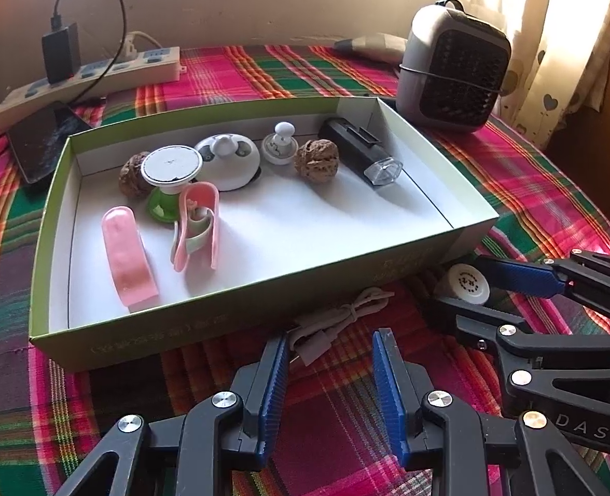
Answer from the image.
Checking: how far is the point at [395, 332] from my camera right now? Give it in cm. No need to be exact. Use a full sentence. The point at [395, 332] sits 15 cm from the camera.
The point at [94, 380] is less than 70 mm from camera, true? no
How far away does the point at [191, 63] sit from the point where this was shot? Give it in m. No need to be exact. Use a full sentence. The point at [191, 63] appears at a camera distance of 0.36 m.
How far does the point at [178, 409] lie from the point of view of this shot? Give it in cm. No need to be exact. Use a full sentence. From the viewpoint of this photo, the point at [178, 409] is 11 cm away.
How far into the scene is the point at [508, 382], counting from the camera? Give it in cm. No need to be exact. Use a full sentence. Looking through the camera, the point at [508, 382] is about 8 cm away.
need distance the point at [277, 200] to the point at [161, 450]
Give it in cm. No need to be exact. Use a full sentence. Taking depth into account, the point at [277, 200] and the point at [161, 450] are 15 cm apart.
